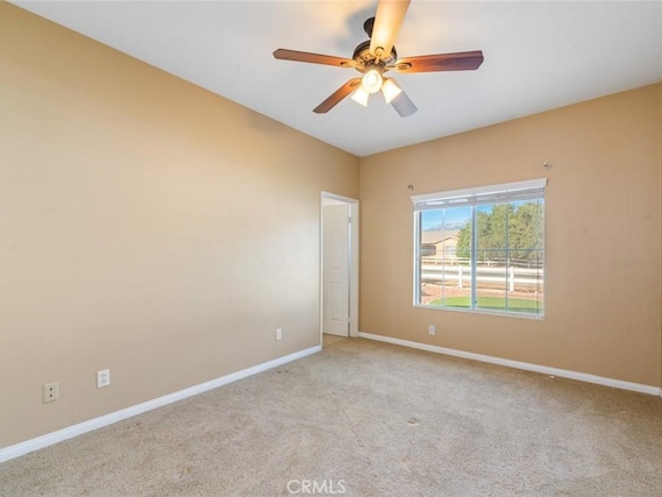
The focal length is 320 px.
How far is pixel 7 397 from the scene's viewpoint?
196 centimetres

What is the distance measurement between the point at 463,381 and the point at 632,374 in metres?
1.44

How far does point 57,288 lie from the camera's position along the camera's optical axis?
2.14 m

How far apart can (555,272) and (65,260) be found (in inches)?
165

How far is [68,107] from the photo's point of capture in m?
2.19

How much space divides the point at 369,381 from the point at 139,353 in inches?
79.6

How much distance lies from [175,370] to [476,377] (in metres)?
2.81

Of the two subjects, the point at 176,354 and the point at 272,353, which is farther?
the point at 272,353

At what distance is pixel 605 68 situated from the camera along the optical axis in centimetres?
255

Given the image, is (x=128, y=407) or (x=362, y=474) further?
(x=128, y=407)

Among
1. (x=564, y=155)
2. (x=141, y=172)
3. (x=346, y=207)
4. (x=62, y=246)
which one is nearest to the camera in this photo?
(x=62, y=246)

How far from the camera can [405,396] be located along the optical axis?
2.82 meters

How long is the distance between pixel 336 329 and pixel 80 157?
149 inches

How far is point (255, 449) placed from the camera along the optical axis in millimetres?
2053

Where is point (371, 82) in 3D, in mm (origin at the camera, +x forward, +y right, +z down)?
(1995, 252, -1024)

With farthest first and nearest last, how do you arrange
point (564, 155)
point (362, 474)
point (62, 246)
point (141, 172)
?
point (564, 155)
point (141, 172)
point (62, 246)
point (362, 474)

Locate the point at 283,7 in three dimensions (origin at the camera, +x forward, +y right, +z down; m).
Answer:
(1.98, -0.29, -1.47)

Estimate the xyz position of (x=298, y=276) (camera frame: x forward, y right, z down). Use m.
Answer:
(3.88, -0.39, 0.33)

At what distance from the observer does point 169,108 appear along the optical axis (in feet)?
8.92

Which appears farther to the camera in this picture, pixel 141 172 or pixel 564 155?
pixel 564 155

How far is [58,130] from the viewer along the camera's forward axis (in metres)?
2.14

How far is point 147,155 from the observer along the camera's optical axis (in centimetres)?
258

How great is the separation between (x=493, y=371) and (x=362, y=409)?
5.39 ft
